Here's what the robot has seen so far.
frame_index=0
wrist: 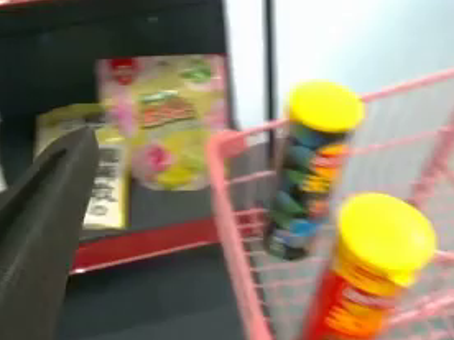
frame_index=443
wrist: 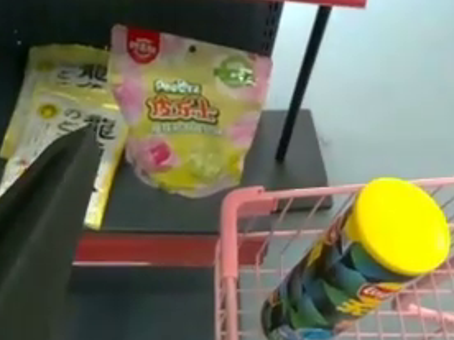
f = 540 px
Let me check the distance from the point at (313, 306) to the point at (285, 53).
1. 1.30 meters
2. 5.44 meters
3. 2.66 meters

1. 1.30 meters

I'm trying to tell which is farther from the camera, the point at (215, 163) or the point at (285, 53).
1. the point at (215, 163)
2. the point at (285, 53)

2. the point at (285, 53)

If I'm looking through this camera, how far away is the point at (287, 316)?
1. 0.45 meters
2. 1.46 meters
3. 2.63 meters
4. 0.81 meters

1. 0.45 meters

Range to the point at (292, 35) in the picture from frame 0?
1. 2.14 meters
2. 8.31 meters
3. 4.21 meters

1. 2.14 meters

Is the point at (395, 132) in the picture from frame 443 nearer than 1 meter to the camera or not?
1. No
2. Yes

1. No

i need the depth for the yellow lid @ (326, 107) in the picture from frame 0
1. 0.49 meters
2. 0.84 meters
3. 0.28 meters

1. 0.49 meters

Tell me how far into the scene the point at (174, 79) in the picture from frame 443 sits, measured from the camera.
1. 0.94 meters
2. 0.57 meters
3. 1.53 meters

2. 0.57 meters

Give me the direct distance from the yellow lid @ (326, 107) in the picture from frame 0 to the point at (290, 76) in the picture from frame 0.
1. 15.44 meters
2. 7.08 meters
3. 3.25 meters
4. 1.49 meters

4. 1.49 meters

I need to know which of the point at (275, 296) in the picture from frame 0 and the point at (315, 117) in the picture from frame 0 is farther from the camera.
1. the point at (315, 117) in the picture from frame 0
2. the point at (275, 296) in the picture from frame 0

2. the point at (275, 296) in the picture from frame 0

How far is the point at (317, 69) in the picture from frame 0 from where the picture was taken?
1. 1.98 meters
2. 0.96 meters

1. 1.98 meters

